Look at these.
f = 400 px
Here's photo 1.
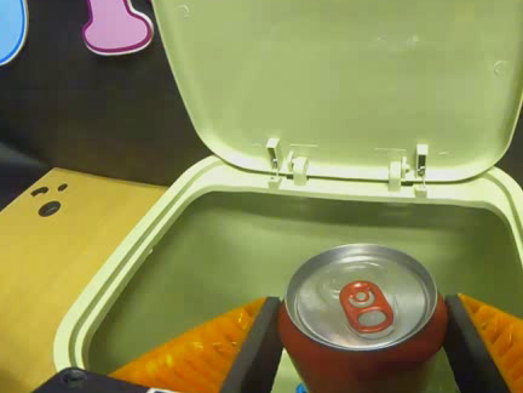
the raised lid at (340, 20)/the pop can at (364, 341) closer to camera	the pop can
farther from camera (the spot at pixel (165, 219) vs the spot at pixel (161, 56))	the spot at pixel (161, 56)
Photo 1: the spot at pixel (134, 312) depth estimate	193 millimeters
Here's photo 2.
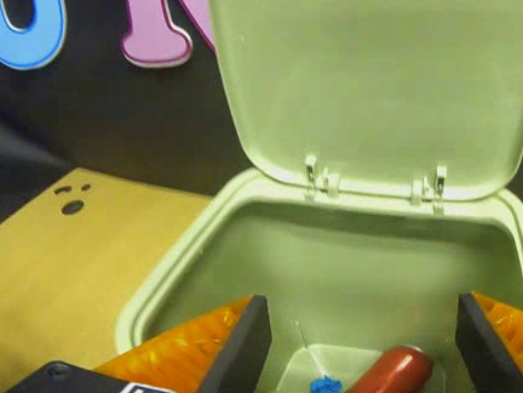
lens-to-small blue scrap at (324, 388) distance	359 millimeters
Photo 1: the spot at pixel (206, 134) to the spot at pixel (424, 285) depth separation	133 millimeters
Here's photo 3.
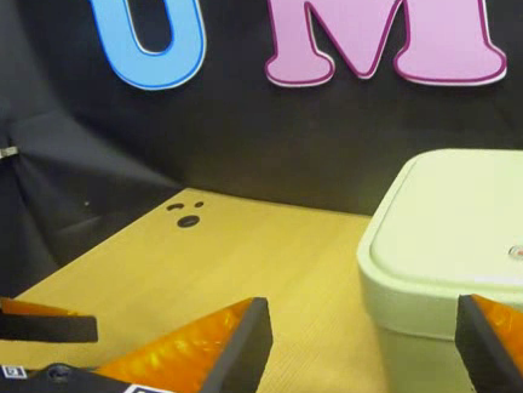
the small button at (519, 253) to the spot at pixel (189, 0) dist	591 millimeters
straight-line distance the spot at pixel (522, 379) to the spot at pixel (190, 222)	830 millimeters
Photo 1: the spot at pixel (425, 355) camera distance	115 millimeters
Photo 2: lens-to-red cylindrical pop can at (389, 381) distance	323 millimeters
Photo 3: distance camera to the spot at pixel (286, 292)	602 millimeters
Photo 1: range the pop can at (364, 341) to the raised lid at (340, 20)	156 millimeters
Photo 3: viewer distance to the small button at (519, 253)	186 millimeters
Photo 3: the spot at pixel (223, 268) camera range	693 millimeters
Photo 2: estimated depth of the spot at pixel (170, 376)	100 millimeters
